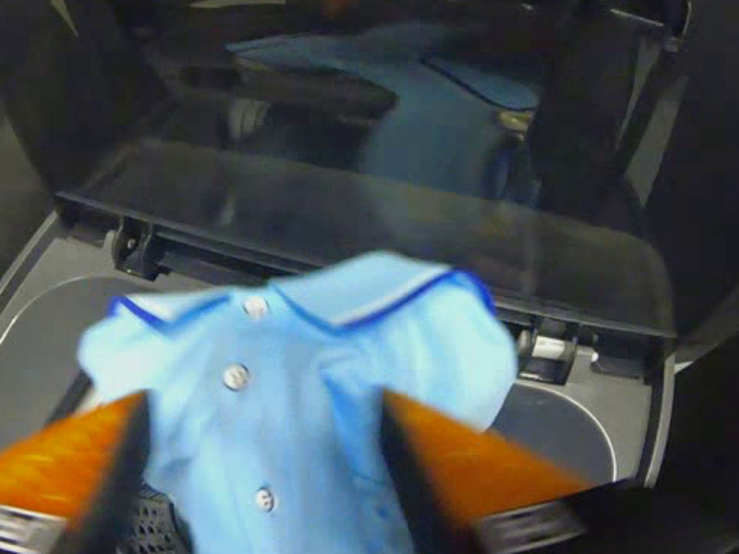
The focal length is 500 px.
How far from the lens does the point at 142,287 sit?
25.3 cm

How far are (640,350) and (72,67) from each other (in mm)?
297

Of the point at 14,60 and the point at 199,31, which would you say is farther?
the point at 14,60

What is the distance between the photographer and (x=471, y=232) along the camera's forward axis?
0.652 feet

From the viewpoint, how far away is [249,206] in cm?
21.7

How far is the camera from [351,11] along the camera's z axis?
119 millimetres

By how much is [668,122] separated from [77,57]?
0.214m

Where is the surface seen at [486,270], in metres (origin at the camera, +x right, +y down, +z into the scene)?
(0.052, -0.002, 0.218)

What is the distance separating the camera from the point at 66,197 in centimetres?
25.0

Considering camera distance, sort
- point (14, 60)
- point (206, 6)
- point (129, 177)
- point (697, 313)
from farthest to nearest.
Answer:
point (129, 177), point (697, 313), point (14, 60), point (206, 6)

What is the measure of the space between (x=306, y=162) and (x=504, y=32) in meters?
0.096

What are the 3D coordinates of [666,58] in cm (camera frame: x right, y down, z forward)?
(8.8, -6.4, 11.0)

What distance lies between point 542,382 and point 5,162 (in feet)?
2.213

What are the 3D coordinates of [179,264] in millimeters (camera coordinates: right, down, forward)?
(-102, -6, 257)

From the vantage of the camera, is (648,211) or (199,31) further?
(648,211)

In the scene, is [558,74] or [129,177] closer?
[558,74]

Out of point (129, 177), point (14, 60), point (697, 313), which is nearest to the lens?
point (14, 60)

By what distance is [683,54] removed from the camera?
107mm

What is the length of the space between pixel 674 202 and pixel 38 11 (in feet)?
0.821

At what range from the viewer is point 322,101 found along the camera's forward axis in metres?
0.154

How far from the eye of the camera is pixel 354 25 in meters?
0.123

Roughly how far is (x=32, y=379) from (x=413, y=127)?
0.255m

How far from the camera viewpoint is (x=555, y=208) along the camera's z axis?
17.5cm
